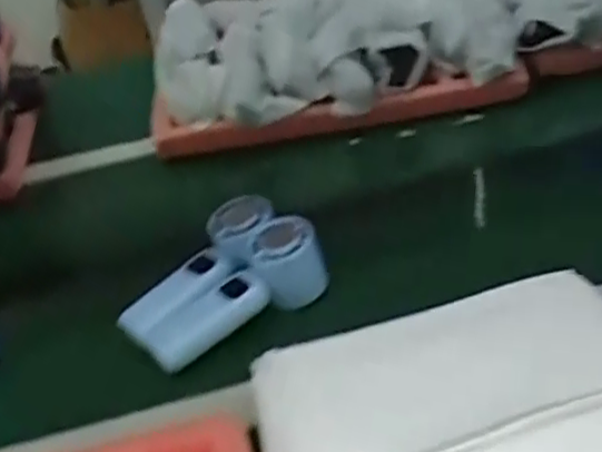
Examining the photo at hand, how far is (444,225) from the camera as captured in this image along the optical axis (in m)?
0.935

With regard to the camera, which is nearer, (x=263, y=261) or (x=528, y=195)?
(x=263, y=261)

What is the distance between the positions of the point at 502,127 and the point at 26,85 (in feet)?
1.840

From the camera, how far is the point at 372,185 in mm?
902

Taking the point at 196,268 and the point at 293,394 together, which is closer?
the point at 293,394

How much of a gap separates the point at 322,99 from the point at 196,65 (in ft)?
0.465

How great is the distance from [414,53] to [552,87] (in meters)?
0.195

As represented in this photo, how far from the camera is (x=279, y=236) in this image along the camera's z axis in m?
0.605

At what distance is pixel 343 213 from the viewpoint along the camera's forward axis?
36.98 inches

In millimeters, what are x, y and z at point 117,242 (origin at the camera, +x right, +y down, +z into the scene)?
(-191, 17, 807)

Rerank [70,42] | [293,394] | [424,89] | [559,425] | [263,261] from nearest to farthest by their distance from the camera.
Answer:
[559,425], [293,394], [263,261], [424,89], [70,42]

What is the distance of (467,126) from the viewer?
0.851 m

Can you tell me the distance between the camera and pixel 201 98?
2.767 ft

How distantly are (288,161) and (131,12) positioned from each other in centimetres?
156.5

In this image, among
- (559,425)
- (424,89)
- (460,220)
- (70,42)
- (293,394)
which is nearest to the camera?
(559,425)

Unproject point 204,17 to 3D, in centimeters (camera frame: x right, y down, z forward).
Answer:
(-12.6, -27.2, 100.7)

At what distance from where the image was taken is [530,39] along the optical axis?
0.859 metres

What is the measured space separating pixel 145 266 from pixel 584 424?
48.7cm

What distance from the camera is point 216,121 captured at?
0.811 meters

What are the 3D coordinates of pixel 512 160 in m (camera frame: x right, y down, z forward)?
(0.231, -0.071, 0.828)

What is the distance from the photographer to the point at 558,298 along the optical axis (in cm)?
49.9

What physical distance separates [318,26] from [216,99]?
5.73 inches

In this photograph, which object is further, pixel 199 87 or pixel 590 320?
pixel 199 87
